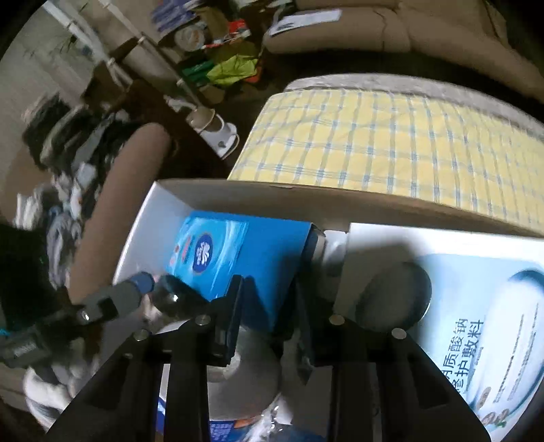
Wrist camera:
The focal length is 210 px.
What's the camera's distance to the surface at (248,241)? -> 0.150 m
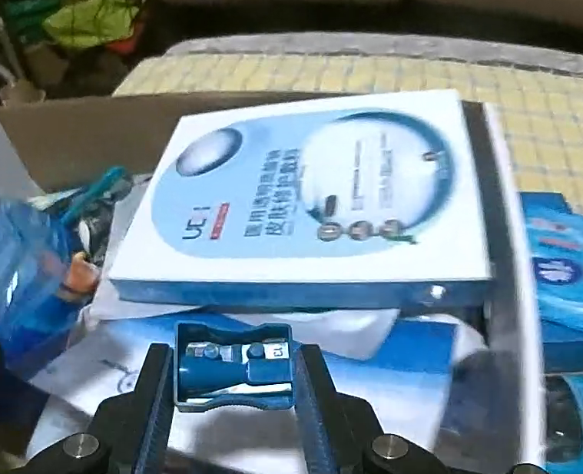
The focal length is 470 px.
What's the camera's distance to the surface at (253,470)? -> 0.160 m
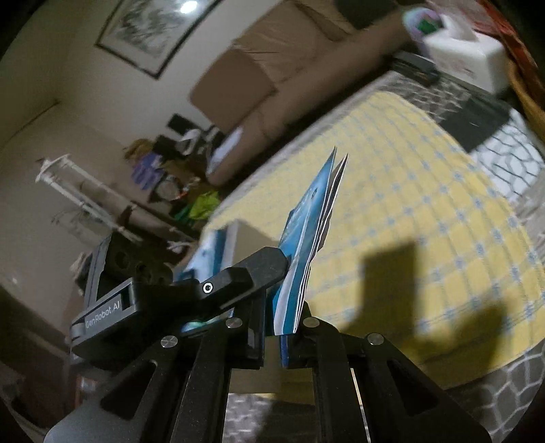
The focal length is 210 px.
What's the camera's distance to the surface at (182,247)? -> 1.433 m
